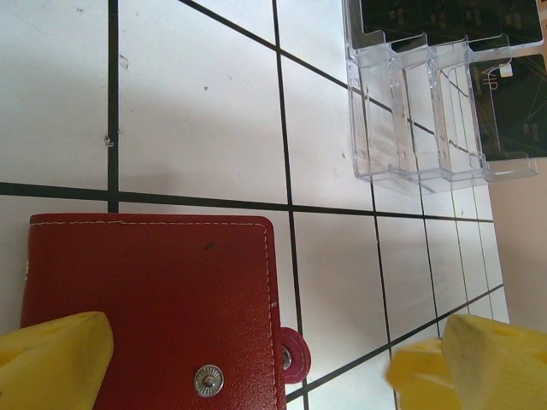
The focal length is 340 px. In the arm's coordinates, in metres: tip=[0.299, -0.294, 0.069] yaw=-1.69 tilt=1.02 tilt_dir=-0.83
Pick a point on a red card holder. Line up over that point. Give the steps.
Red card holder: pixel (183, 285)
Where the gripper would land: (236, 325)
Error right in the image ≈ -0.016 m
Error up in the image ≈ 0.012 m
Image right, in the arm's axes = (cos(yaw), sin(yaw)) = (cos(-1.69), sin(-1.69)) = (-0.119, -0.993)
Image up, in the arm's axes = (-sin(yaw), cos(yaw)) = (0.993, -0.119)
Move = error right × image right + error up × image up = -0.016 × (-0.119, -0.993) + 0.012 × (0.993, -0.119) = (0.014, 0.014) m
Goal = tip + move = (0.299, -0.294) + (0.014, 0.014) = (0.313, -0.280) m
Length of the move = √(0.014² + 0.014²) = 0.01980 m
Lined up to begin with (within 0.02 m)? 0.01980 < 0.02, so yes
